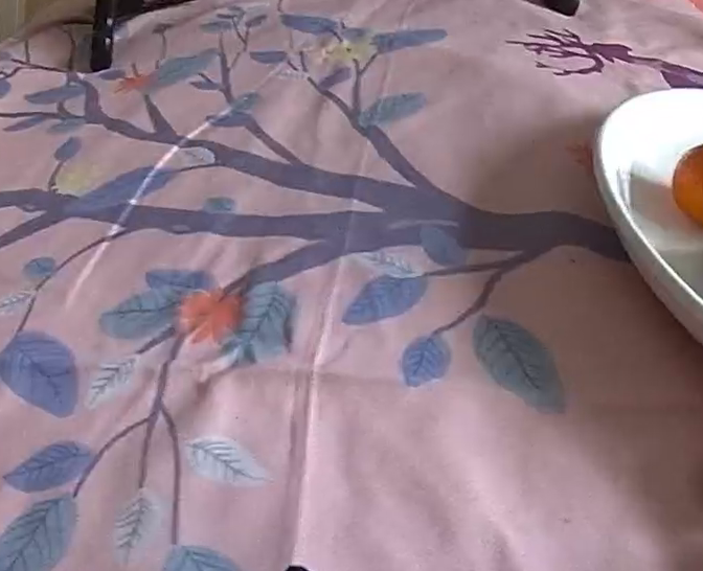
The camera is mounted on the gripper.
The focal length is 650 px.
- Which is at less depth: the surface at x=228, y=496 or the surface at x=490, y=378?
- the surface at x=228, y=496
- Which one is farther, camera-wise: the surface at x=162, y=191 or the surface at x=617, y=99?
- the surface at x=617, y=99
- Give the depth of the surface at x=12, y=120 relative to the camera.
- 36.6 centimetres
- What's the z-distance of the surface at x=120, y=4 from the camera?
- 44.8 centimetres
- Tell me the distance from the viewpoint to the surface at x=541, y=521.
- 16.8 centimetres
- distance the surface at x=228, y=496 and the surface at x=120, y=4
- 41.8 centimetres
